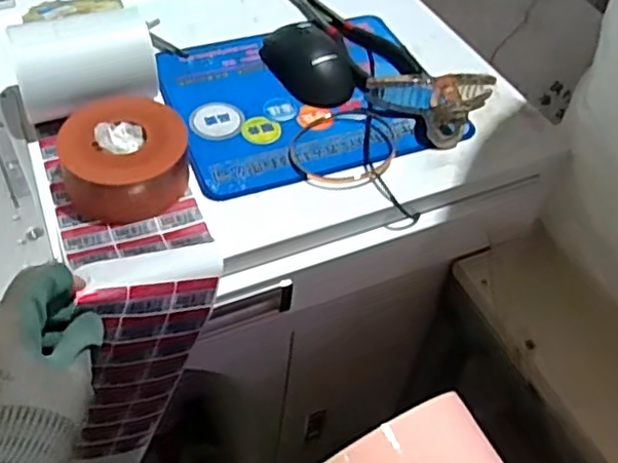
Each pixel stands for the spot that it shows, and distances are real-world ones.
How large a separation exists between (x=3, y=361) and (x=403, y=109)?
38.1 cm

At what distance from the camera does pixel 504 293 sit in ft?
1.979

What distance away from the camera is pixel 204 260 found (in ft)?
1.558

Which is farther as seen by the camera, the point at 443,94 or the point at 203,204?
the point at 443,94

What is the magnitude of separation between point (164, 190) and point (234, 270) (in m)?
0.082

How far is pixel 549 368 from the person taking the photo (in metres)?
0.581

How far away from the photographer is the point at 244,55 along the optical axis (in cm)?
62.8

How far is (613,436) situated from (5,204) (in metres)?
0.497

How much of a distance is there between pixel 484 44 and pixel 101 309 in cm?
73.1

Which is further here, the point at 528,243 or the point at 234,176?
the point at 528,243

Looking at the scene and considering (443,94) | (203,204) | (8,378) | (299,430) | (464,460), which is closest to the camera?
(8,378)

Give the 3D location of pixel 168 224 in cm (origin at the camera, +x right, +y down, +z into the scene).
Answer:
(-10.7, -0.6, 49.5)

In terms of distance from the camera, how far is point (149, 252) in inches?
18.44

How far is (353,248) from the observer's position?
1.773 feet

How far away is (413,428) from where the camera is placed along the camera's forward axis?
0.391 m

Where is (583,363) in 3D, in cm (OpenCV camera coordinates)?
(22.7, 10.8, 58.0)

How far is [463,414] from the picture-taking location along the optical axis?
0.400m

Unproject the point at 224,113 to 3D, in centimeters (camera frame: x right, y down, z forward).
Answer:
(-7.5, -10.5, 57.3)

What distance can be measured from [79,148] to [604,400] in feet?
1.490

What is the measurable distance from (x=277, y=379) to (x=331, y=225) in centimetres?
22.9

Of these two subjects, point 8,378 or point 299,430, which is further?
point 299,430

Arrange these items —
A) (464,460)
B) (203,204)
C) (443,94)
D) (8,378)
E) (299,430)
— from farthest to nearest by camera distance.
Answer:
(299,430) → (443,94) → (203,204) → (464,460) → (8,378)

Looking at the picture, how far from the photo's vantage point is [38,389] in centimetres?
35.6
